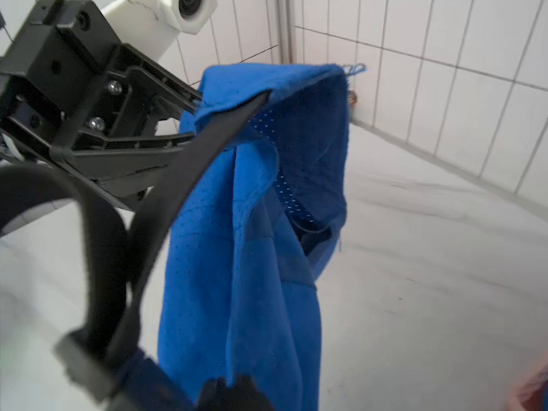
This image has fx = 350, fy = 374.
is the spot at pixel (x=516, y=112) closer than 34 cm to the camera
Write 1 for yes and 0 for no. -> 0
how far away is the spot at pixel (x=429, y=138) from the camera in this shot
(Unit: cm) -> 65 cm.
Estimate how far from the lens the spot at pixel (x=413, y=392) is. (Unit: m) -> Estimated at 0.37 m.
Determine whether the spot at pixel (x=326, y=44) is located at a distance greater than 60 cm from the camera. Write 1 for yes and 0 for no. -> 1
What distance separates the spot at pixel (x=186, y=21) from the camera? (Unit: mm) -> The camera is 173 mm from the spot at pixel (x=186, y=21).
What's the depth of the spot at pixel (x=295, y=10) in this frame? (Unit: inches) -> 30 in.
